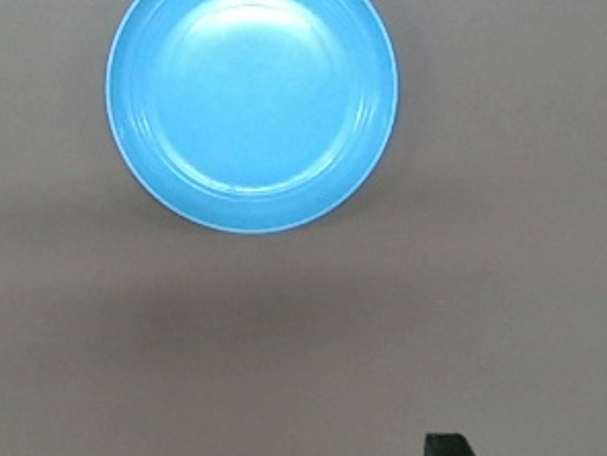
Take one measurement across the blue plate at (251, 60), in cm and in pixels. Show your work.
Physical span ≈ 19.7 cm
Edge pixels: (107, 88), (396, 88)
Span in the image = 396 - 107 = 289 px
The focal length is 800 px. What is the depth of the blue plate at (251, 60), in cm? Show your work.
Depth = focal length * physical span / span in the image = 800 * 19.7 / 289 = 54.5 cm
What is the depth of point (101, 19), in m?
0.552
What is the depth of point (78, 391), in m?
0.596
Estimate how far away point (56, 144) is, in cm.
56.6
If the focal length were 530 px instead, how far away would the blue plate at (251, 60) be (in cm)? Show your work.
Depth = focal length * physical span / span in the image = 530 * 19.7 / 289 = 36.1 cm
